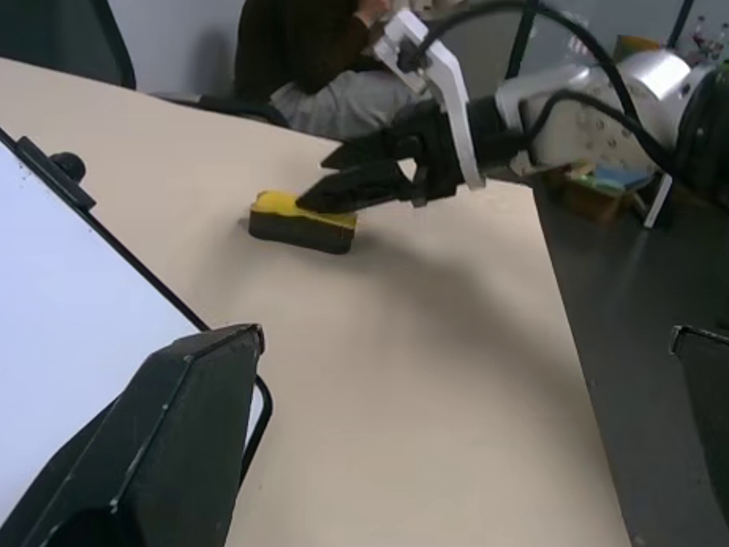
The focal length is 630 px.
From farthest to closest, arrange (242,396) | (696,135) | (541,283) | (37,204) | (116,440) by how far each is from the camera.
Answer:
1. (541,283)
2. (696,135)
3. (37,204)
4. (242,396)
5. (116,440)

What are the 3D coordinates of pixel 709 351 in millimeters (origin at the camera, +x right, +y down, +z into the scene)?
(51, 12, 88)

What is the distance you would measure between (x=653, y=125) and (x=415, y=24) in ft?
0.518

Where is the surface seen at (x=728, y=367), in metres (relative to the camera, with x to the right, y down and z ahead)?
(0.051, 0.013, 0.082)

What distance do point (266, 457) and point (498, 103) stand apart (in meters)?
0.260

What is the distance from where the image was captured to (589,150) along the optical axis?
14.70 inches

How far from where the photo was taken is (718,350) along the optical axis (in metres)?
0.085

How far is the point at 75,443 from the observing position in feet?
0.217

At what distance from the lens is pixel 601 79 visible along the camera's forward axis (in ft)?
1.145

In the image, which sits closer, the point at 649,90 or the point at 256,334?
the point at 256,334

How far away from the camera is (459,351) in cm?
37.1

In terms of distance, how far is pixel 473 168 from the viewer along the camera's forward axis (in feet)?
1.321

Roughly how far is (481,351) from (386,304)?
0.068 meters

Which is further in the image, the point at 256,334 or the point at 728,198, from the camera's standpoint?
the point at 728,198

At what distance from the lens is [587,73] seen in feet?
1.185

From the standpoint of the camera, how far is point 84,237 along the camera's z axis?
9.16 inches

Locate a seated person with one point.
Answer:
(332, 5)
